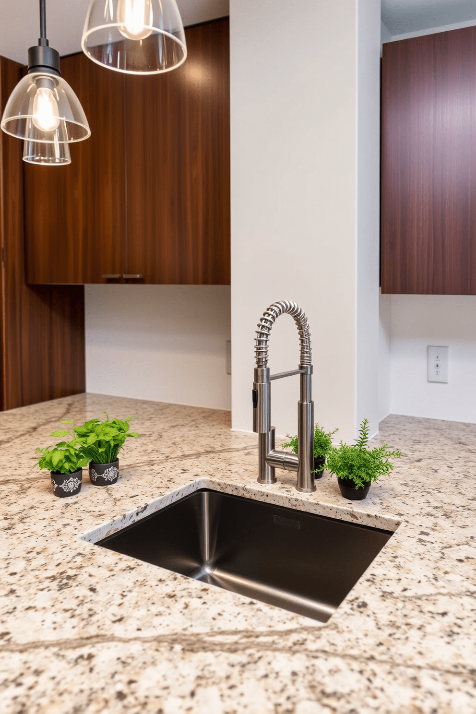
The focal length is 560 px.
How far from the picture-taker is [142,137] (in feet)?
6.36

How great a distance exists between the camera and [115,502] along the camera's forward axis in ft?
3.91

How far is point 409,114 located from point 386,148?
11cm

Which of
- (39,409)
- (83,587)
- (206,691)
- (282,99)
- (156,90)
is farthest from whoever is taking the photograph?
(39,409)

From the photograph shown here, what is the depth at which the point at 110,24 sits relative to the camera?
820 millimetres

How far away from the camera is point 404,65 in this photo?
160 cm

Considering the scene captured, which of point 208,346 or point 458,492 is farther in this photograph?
point 208,346

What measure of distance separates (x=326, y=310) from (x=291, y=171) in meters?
0.40

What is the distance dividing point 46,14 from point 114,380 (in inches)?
54.5

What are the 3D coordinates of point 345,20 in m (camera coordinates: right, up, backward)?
(0.28, 0.87, -1.46)

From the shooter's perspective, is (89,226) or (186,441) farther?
(89,226)

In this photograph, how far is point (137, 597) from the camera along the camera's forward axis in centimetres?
83

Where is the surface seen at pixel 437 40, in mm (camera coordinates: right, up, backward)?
(549, 872, -1554)

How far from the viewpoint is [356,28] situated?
4.75 ft

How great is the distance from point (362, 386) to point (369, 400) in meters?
0.09

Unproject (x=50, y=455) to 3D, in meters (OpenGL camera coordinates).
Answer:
(-0.40, -0.21, -1.19)

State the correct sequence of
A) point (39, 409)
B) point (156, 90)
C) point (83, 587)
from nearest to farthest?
point (83, 587) → point (156, 90) → point (39, 409)

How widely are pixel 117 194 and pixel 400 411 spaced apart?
1255mm

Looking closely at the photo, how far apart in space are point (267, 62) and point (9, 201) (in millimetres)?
1171

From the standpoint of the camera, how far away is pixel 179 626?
763 millimetres

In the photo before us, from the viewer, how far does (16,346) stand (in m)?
2.26

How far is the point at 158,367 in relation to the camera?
2.36 metres
